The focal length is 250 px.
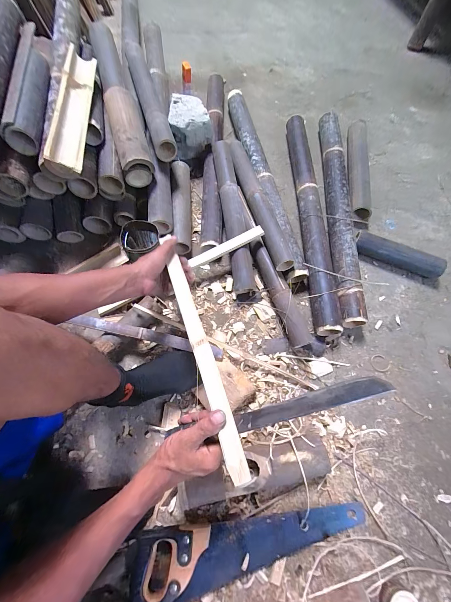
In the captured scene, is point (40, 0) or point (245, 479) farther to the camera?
point (40, 0)

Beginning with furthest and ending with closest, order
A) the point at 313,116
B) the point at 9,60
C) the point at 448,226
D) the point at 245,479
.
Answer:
the point at 313,116
the point at 448,226
the point at 9,60
the point at 245,479

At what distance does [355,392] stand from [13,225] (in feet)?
2.957

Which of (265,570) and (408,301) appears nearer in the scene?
(265,570)

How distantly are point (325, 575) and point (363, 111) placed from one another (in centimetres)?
139.9

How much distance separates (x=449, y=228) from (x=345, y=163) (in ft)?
1.269

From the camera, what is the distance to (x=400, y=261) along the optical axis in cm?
70.3

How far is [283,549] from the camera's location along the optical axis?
0.484m

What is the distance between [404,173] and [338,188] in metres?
0.324

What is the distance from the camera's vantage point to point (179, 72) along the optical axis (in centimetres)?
112.5

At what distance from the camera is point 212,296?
0.698 m

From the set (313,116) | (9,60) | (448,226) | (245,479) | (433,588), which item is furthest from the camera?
(313,116)

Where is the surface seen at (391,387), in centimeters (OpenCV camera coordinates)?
(18.9, 9.8, 28.3)

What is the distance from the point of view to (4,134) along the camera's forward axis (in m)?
0.519

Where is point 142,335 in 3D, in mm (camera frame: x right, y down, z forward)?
(-196, 81, 586)

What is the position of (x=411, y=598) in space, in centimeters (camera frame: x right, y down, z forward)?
(34.0, 54.5, 45.5)

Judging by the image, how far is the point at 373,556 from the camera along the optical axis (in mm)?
491

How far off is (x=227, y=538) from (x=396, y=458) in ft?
1.315

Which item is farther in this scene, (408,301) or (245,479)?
(408,301)

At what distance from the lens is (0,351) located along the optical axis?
17.8 cm

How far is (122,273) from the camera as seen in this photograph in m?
0.439

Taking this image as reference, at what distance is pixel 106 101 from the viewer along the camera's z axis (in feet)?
2.280

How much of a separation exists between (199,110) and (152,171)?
30.9 centimetres
